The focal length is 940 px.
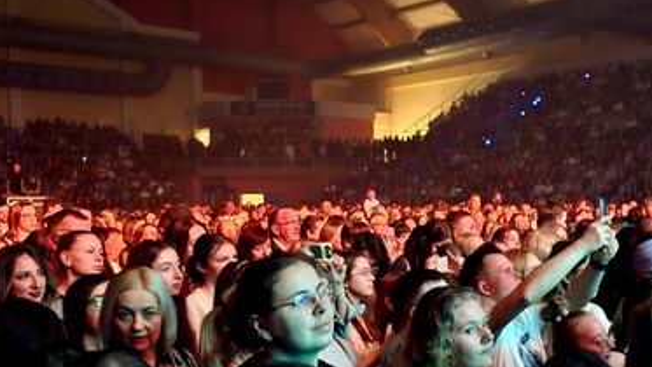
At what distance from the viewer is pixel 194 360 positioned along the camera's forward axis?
356cm

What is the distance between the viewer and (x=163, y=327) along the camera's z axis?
11.7 feet

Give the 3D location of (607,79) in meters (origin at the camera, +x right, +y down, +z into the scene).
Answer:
(8.32, -3.09, 27.53)

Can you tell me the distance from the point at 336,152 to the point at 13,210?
24.8 metres

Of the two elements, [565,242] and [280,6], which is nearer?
[565,242]

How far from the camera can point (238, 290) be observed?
9.16ft

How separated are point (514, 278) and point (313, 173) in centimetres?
3006

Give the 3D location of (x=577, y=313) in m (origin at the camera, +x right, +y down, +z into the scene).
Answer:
(0.98, 0.51, 3.61)

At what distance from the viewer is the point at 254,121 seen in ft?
117

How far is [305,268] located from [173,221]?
5.29 m

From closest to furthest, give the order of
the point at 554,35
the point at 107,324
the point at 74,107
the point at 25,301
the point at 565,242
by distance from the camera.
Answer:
the point at 25,301 < the point at 107,324 < the point at 565,242 < the point at 554,35 < the point at 74,107

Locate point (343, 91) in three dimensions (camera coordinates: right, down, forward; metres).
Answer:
(0.76, -3.85, 40.05)

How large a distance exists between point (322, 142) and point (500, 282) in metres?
30.9

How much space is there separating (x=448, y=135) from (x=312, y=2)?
9478 mm

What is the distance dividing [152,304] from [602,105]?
82.3 ft

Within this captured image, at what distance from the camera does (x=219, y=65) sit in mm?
35949

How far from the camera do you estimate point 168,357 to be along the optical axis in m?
3.52

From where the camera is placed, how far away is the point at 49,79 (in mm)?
31782

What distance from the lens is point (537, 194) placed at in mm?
25834

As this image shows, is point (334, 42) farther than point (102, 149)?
Yes

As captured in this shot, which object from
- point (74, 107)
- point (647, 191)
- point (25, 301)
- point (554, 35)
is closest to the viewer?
point (25, 301)

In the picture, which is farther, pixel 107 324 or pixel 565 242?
pixel 565 242

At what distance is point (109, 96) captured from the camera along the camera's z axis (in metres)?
34.2
